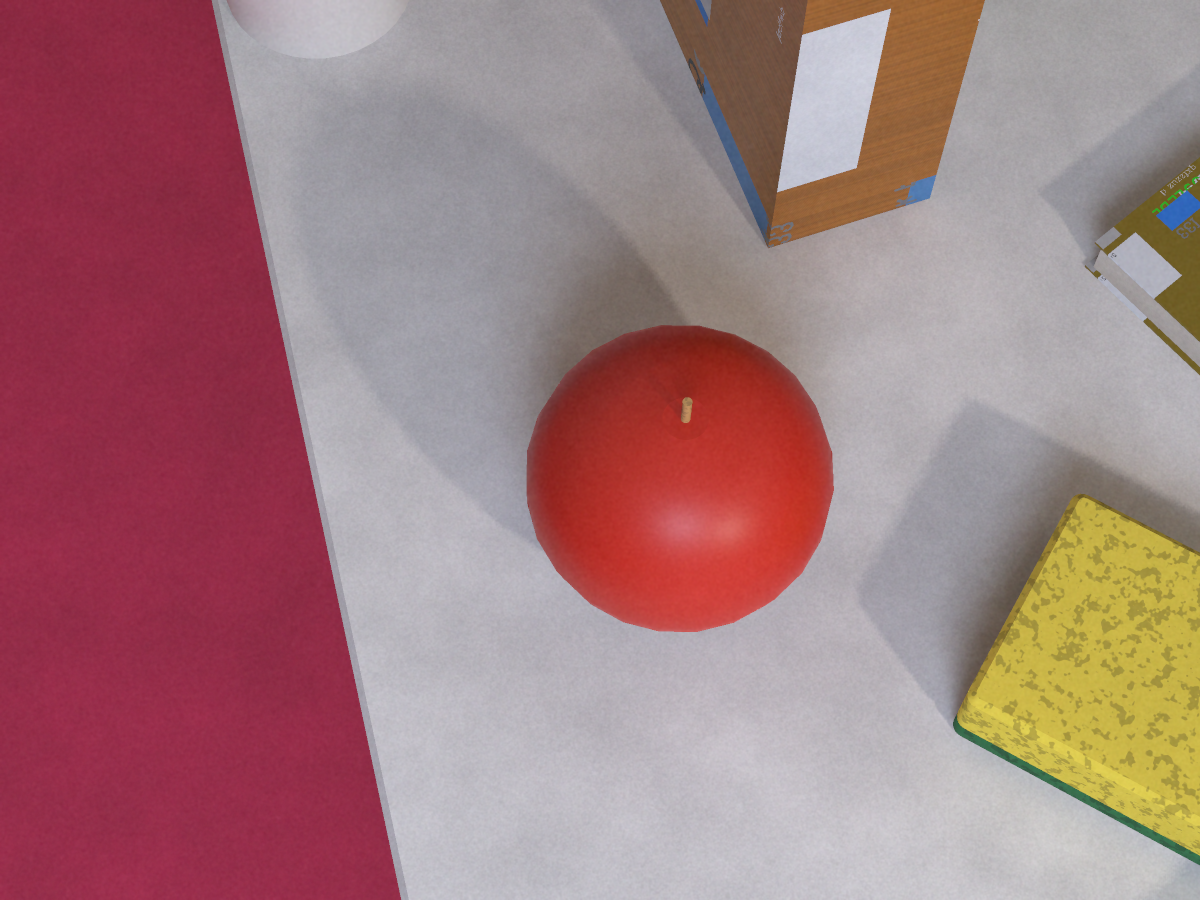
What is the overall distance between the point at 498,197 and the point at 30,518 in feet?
2.23

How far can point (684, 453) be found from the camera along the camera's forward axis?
60.0 cm

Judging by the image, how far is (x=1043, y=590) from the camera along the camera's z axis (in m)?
0.64

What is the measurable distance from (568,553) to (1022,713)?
0.13m

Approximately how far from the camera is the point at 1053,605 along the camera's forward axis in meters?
0.64

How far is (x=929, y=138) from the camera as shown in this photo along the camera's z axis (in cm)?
68.3

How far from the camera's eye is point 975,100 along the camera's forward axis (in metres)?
0.73

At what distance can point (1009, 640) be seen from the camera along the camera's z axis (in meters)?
0.63

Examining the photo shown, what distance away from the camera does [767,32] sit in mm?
637

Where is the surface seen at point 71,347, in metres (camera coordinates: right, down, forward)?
(-0.307, -0.059, 1.366)

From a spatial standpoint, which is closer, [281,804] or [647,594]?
[647,594]

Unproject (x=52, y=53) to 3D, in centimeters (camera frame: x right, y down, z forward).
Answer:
(-33.7, -24.4, 144.7)

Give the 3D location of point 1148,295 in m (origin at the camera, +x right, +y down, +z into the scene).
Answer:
(0.162, -0.046, 0.694)

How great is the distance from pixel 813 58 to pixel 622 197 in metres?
0.11

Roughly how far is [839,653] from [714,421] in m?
0.09

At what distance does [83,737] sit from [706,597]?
0.74 metres

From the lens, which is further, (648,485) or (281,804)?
(281,804)

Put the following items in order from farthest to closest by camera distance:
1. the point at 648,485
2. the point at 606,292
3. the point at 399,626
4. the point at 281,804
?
1. the point at 281,804
2. the point at 606,292
3. the point at 399,626
4. the point at 648,485

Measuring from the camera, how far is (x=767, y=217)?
27.53 inches

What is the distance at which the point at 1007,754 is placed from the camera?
642 millimetres

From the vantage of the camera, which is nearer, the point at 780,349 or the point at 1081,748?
the point at 1081,748

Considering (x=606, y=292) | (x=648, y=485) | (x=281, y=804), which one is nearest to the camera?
(x=648, y=485)

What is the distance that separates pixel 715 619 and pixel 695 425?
0.06m
